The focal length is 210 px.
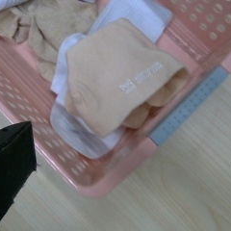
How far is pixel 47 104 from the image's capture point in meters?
0.24

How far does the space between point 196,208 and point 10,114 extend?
209 mm

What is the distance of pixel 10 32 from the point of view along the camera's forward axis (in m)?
0.23

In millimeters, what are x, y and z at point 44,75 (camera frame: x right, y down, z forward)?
(-79, -45, 234)

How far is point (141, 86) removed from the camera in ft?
0.65

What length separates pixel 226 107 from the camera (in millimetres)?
241

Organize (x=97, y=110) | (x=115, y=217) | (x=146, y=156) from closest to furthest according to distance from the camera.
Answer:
(x=146, y=156), (x=97, y=110), (x=115, y=217)

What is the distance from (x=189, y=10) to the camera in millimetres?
226

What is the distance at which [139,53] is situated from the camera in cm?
20.1

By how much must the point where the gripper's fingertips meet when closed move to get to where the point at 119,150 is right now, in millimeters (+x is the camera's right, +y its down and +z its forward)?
(-5, 28, 96)

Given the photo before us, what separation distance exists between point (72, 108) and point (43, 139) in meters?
0.05

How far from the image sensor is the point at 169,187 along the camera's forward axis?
0.754ft

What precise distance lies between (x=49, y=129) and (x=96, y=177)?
0.07 meters

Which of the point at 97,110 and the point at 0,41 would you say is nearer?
the point at 97,110

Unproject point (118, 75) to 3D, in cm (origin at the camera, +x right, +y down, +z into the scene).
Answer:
(0.2, -3.8, 20.0)

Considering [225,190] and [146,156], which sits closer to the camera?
[146,156]

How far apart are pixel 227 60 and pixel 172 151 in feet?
0.37

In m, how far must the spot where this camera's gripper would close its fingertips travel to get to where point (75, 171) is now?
0.08

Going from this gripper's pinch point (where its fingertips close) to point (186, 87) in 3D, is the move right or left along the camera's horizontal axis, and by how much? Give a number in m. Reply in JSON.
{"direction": "right", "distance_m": 0.057}

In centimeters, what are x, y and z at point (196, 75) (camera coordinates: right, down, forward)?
(7.8, -3.8, 20.0)

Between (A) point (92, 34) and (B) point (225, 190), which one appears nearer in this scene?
(A) point (92, 34)

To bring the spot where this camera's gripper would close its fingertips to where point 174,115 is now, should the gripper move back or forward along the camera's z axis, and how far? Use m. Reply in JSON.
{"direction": "forward", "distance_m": 0.043}

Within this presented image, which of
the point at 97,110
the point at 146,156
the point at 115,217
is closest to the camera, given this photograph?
the point at 146,156

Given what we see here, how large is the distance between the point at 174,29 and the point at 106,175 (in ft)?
0.63

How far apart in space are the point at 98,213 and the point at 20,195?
87 mm

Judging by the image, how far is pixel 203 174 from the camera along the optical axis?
23.2cm

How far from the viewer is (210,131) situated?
0.779 feet
